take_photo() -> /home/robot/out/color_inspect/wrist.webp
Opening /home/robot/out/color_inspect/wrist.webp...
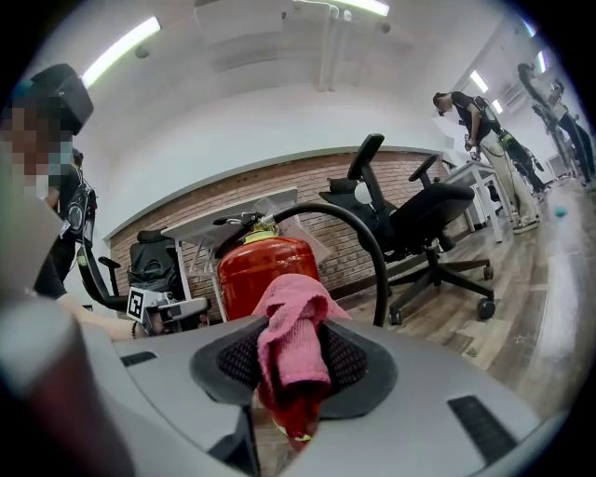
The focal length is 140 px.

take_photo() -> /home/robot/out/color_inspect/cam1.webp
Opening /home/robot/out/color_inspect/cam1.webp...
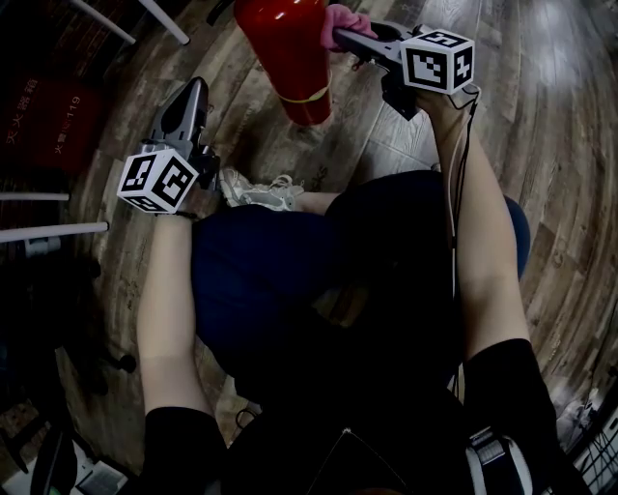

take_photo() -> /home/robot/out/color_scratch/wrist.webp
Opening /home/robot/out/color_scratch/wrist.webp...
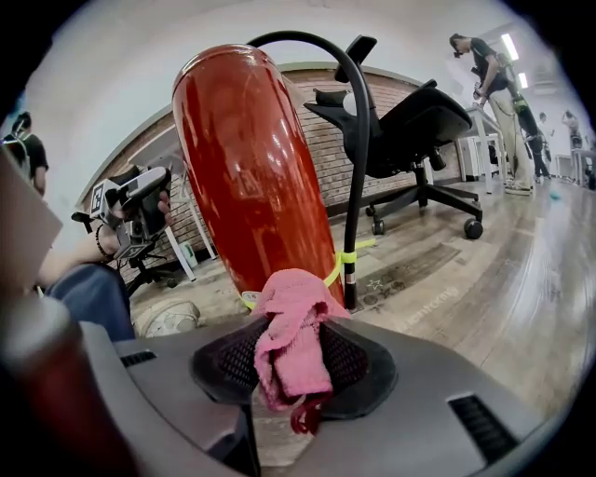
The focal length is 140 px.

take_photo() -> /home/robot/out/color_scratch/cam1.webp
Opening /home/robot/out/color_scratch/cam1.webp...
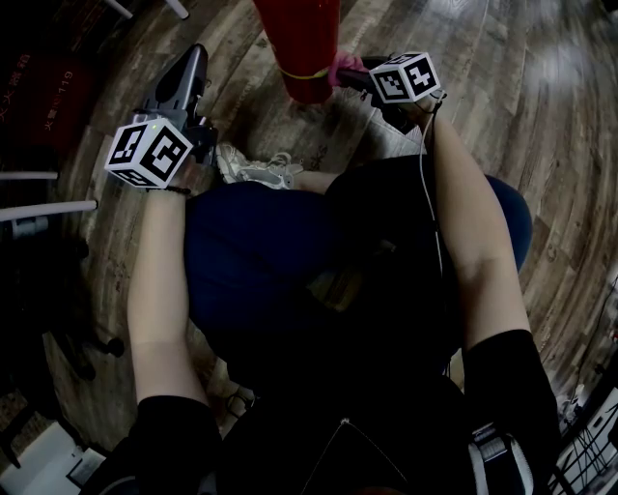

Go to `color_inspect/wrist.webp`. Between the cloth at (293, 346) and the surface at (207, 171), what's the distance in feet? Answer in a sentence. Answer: The distance separating the cloth at (293, 346) and the surface at (207, 171) is roughly 5.6 feet.
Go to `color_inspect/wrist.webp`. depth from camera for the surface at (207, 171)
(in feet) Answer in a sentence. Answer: Measured from the camera, the surface at (207, 171) is 4.1 feet away.
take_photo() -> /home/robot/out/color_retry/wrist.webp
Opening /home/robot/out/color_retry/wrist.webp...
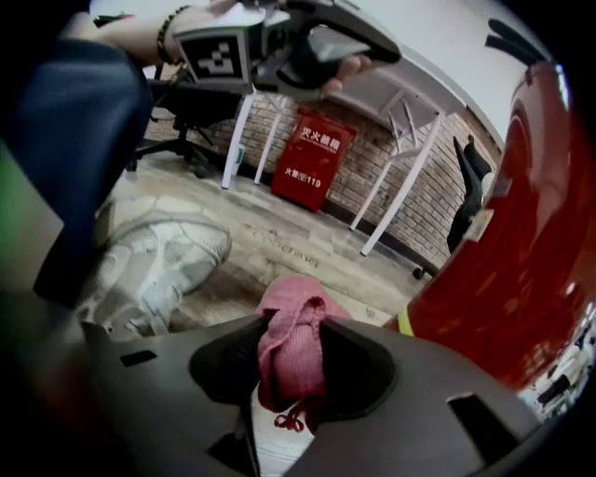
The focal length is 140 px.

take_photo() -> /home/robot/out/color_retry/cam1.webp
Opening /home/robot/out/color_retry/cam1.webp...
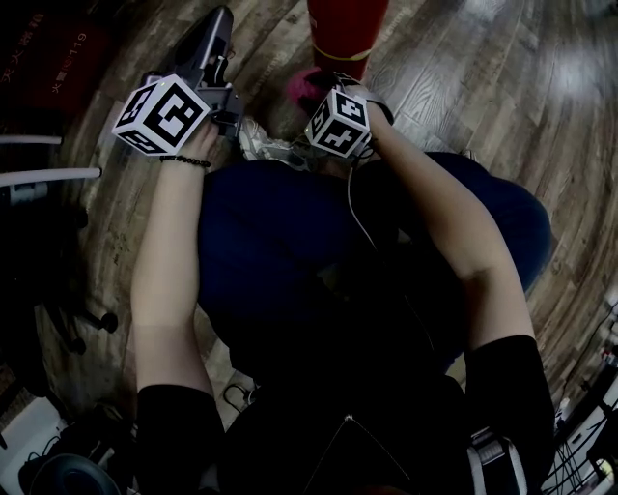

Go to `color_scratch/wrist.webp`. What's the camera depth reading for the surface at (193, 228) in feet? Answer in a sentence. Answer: The surface at (193, 228) is at a depth of 3.6 feet.
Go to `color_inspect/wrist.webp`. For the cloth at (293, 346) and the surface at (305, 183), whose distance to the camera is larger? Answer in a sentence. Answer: Of the cloth at (293, 346) and the surface at (305, 183), the more distant from the viewpoint is the surface at (305, 183).
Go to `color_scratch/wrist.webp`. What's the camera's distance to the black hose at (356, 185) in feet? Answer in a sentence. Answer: The distance from the camera to the black hose at (356, 185) comes out to 0.5 feet.
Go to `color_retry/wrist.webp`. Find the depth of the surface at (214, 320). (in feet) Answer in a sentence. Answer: From where the picture was taken, the surface at (214, 320) is about 0.5 feet away.
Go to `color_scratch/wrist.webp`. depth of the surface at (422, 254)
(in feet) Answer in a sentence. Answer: The image puts the surface at (422, 254) at a depth of 1.1 feet.
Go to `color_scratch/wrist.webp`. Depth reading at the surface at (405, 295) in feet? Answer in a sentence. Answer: The image puts the surface at (405, 295) at a depth of 0.8 feet.
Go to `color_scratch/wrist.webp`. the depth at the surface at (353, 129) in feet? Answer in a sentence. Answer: Measured from the camera, the surface at (353, 129) is 2.0 feet away.
